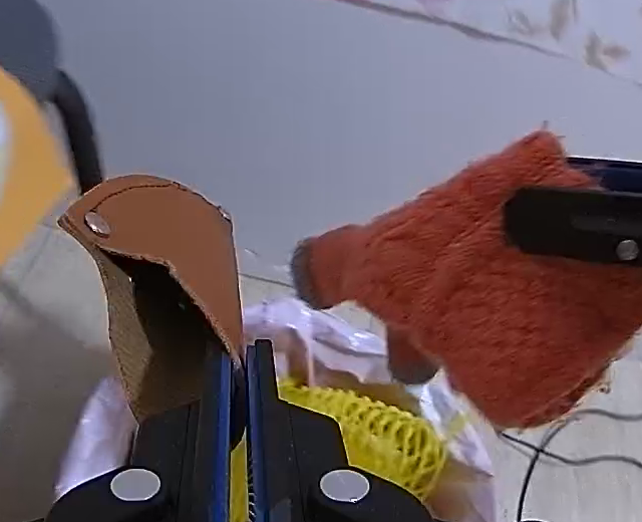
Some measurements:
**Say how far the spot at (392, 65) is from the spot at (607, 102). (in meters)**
0.234 m.

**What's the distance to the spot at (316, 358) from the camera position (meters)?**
0.447 m.

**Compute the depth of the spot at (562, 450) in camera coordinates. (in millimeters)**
758 mm.

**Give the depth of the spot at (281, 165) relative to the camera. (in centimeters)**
68.7 cm.

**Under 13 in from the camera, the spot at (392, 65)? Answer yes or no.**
No.

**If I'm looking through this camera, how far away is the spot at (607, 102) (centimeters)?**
58.6 cm.

